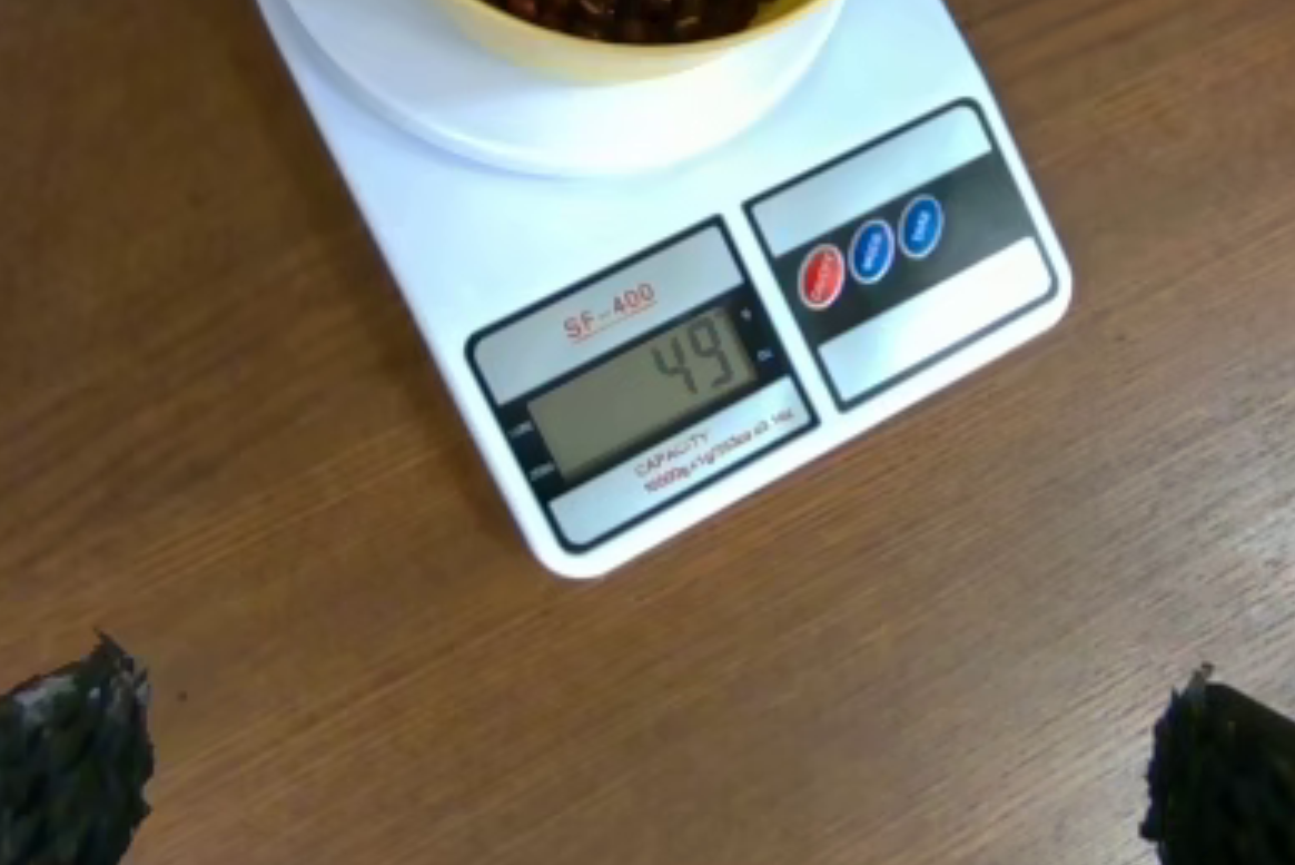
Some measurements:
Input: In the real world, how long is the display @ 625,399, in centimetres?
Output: Roughly 5.2 centimetres
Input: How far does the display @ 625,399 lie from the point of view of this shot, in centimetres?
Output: Roughly 25.1 centimetres
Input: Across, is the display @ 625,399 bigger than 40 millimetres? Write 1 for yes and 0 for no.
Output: 0
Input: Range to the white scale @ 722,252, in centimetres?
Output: Roughly 25.7 centimetres
